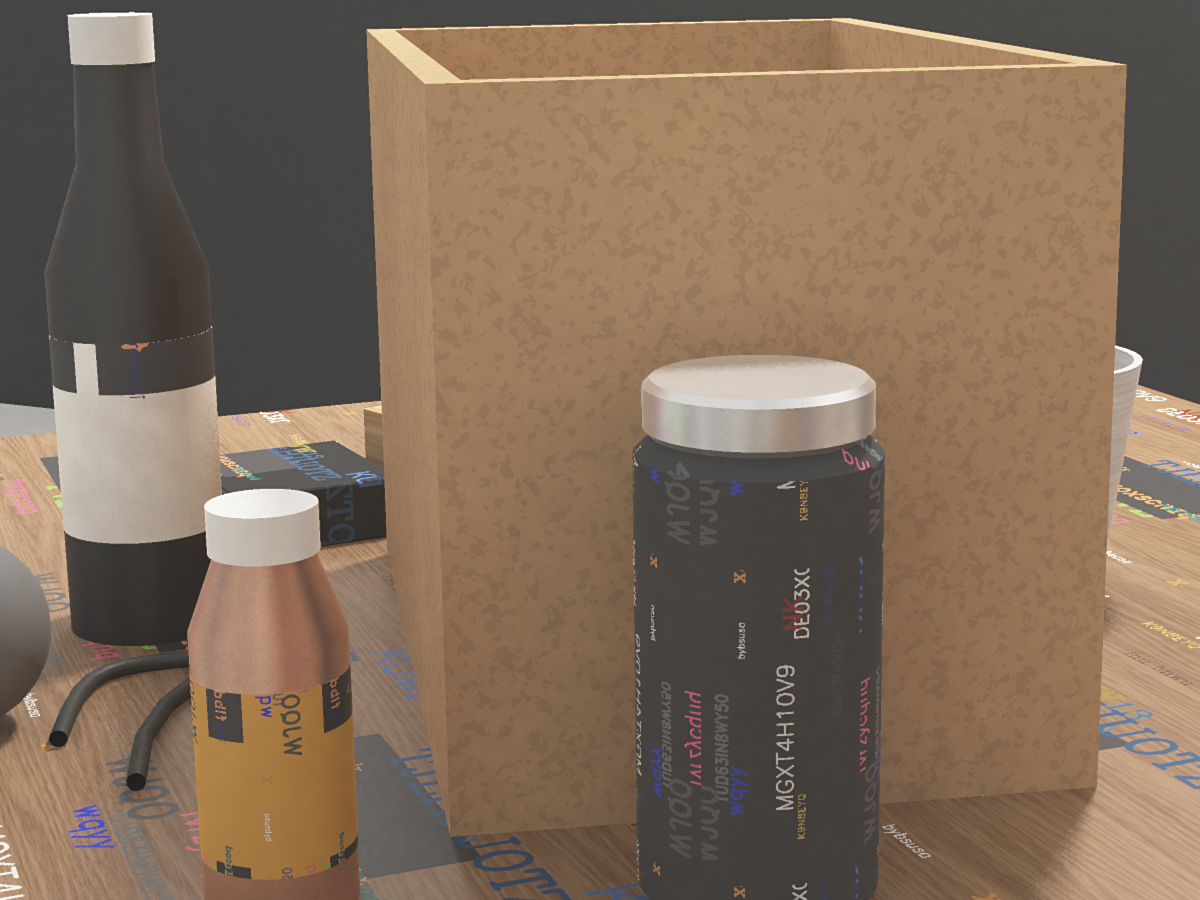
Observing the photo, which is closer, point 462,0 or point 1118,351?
point 1118,351

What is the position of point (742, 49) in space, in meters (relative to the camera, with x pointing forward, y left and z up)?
(0.900, -0.058, 0.164)

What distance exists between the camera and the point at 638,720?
0.588 meters

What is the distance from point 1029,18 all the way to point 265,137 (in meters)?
1.663

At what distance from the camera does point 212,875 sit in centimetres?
59.5

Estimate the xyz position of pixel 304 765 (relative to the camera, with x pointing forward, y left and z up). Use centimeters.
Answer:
(58.2, 7.8, -8.4)

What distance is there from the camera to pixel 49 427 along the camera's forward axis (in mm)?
4903

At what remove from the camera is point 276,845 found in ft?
1.918

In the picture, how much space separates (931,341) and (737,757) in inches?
5.72

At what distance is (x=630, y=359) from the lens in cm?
62.4

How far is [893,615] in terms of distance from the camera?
655mm

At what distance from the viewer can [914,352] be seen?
63.6 cm

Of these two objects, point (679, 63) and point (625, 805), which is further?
point (679, 63)

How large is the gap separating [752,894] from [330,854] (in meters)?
0.114

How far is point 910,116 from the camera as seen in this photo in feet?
2.034

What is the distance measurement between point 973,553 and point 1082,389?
5.8cm

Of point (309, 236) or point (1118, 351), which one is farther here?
point (309, 236)
